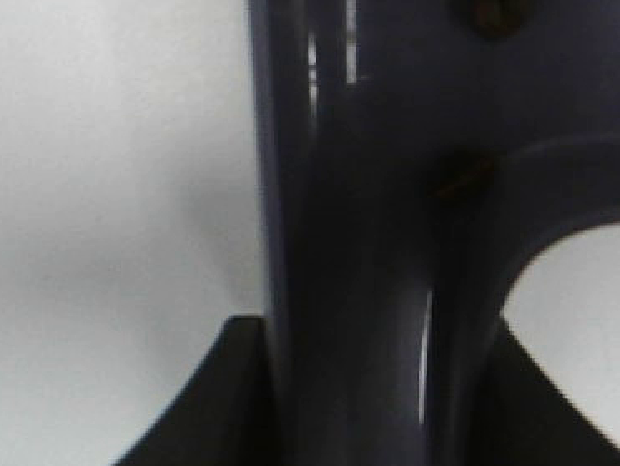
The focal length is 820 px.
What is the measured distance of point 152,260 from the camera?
0.140m

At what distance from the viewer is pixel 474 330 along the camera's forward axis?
113 millimetres

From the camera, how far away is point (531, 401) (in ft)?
0.303

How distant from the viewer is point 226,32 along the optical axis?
12.9cm

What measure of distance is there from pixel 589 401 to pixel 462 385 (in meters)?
0.058

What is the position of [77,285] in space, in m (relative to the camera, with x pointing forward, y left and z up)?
(0.142, 0.039, -0.009)

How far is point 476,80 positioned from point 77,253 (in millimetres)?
72

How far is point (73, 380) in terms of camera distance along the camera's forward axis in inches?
5.84

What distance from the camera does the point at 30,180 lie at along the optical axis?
136 millimetres

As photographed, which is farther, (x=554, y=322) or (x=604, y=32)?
(x=554, y=322)

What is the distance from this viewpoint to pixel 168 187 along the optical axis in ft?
0.449

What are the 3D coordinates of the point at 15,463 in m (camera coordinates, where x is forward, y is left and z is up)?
(0.154, 0.052, -0.040)

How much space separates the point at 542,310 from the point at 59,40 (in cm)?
9.4

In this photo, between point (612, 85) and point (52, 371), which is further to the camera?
point (52, 371)

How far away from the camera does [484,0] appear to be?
11.1 cm

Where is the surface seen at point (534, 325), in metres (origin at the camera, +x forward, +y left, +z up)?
(0.149, -0.041, -0.017)

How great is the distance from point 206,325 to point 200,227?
18 mm

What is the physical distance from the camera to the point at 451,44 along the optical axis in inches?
4.53

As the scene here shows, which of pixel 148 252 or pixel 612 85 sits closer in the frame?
pixel 612 85

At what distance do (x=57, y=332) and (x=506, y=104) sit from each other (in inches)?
3.32

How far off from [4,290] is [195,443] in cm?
7.0
